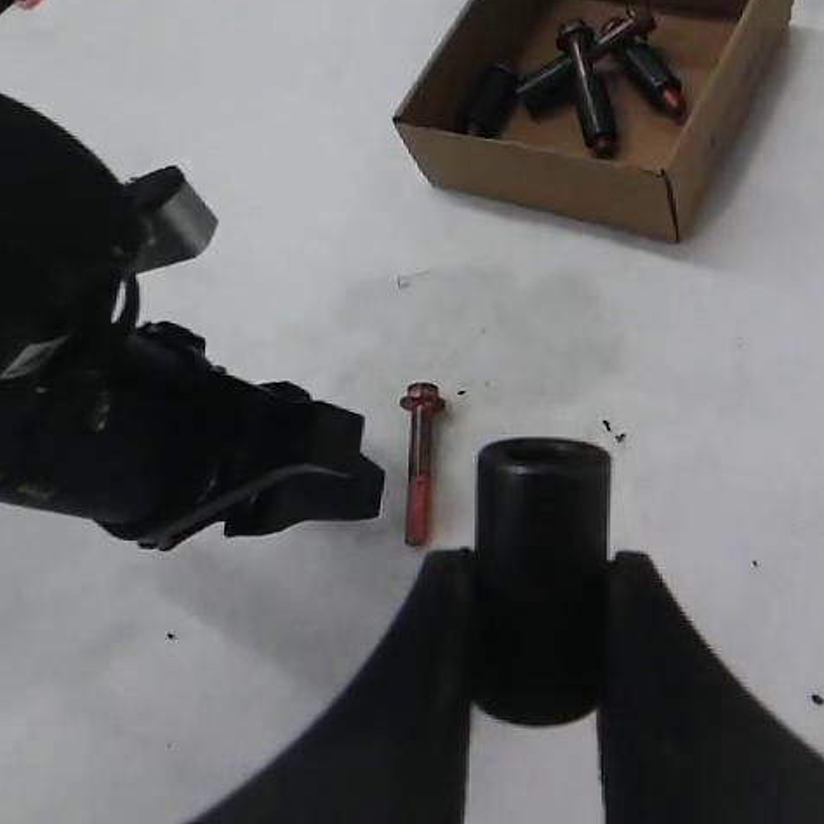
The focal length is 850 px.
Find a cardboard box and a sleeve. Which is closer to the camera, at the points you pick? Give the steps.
Cardboard box: at (544, 172), depth ~ 41.2 cm
Sleeve: at (543, 501), depth ~ 10.4 cm
Compare the depths: 10.4 < 41.2
Closer to the camera: sleeve
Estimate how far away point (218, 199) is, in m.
0.51
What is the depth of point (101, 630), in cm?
39.9
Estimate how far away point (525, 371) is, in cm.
40.4
